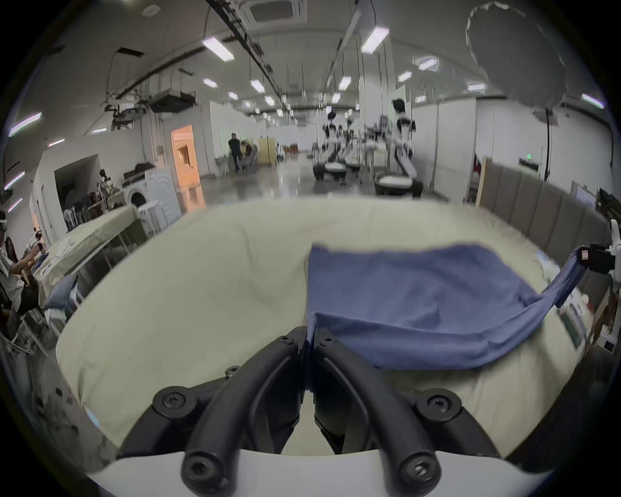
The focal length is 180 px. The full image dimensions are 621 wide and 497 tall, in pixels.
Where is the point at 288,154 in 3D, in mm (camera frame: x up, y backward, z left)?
(4141, -7270, 947)

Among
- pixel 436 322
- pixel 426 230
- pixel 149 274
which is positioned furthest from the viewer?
pixel 426 230

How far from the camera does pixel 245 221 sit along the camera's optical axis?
73.0cm

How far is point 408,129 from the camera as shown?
1.870 meters

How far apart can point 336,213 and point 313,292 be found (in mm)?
484

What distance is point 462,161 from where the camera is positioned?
197.8 cm

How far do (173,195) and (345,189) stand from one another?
280.4 cm

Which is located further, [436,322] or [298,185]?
[298,185]

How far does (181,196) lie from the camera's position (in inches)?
157.01

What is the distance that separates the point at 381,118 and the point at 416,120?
2.127 m

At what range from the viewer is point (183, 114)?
469.2cm

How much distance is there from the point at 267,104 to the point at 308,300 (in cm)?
869.8

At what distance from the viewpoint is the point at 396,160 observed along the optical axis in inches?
92.18

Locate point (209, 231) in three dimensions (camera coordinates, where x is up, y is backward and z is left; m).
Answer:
(0.072, -0.669, 0.409)

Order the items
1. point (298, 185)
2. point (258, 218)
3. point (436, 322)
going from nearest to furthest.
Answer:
1. point (436, 322)
2. point (258, 218)
3. point (298, 185)

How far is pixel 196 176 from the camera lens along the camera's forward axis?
620.0cm

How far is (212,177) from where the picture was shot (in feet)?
20.317

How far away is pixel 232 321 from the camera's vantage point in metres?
0.303

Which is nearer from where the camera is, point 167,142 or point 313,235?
point 313,235

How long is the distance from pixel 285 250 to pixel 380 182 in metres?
2.386

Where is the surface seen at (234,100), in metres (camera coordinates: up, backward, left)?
(6.583, -5.911, 3.396)

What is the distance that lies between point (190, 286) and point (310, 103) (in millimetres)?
8510

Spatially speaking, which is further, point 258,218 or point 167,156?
point 167,156
